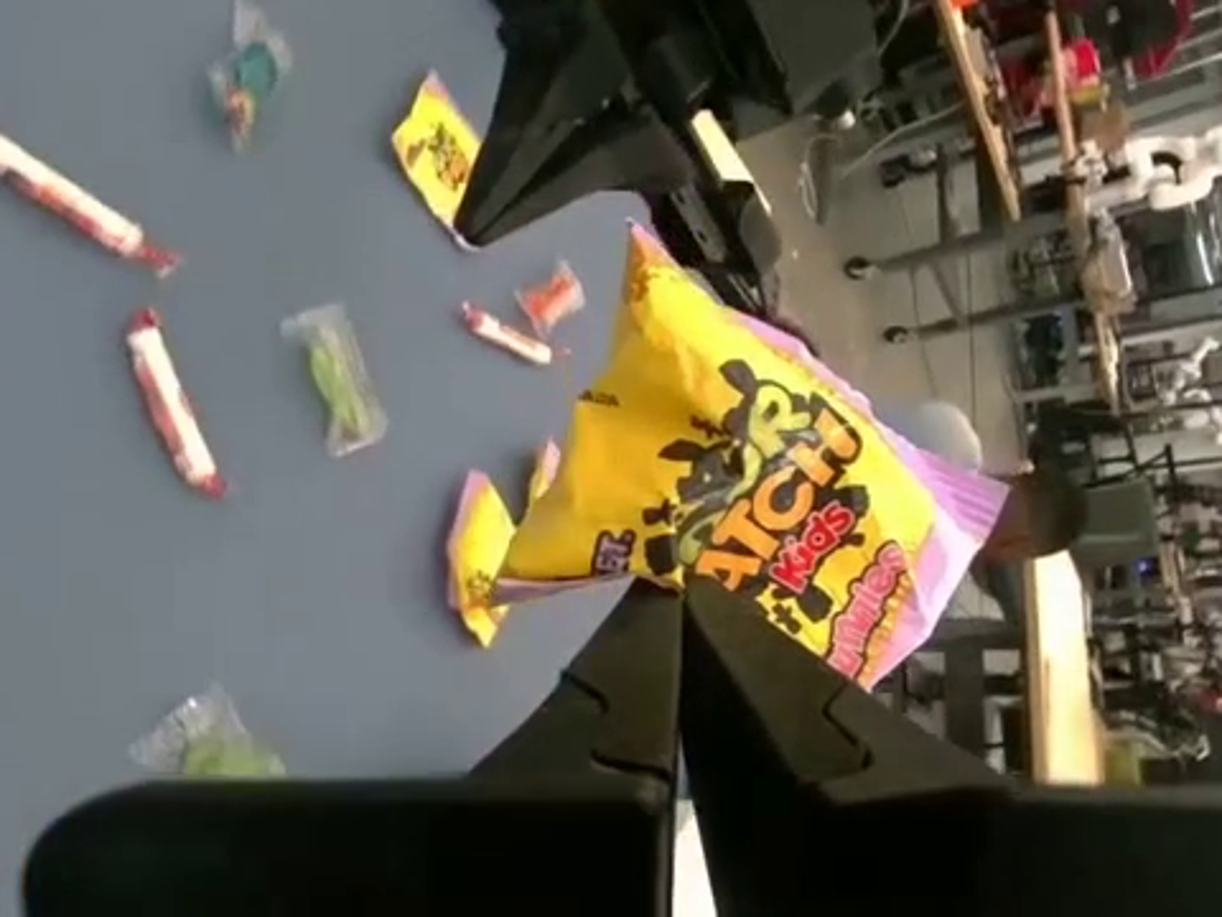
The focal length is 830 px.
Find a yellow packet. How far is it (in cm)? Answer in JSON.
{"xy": [739, 482], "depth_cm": 10.6}
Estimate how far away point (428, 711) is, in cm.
42.8
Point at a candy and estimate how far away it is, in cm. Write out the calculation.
Location: (169, 406)
Opposite edges: (134, 319), (206, 494)
Apparent size = √((206 - 134)² + (494 - 319)²) = 189 px
Actual size ≈ 7.5 cm
Distance = focal length · actual size / apparent size = 830 · 7.5 / 189 = 32.9 cm
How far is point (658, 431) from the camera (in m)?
0.10
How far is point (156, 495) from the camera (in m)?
0.33
